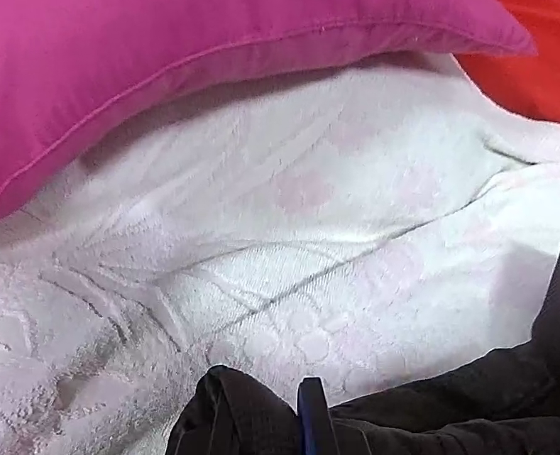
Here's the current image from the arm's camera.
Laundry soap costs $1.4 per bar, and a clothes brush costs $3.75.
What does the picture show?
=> A bright pink cushion and some dark fabric lie on a pale, wrinkled cloth with a faint floral pattern, with something red in a corner.
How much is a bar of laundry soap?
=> A bar of laundry soap costs $1.4.
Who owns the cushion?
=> I can't tell who owns it from the photo.
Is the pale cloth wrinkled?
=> Yes, it's wrinkled.
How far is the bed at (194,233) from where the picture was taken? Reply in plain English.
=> It's roughly 10.9 inches from the lens.
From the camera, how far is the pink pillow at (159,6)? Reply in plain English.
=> Its depth is about 6.3 inches.
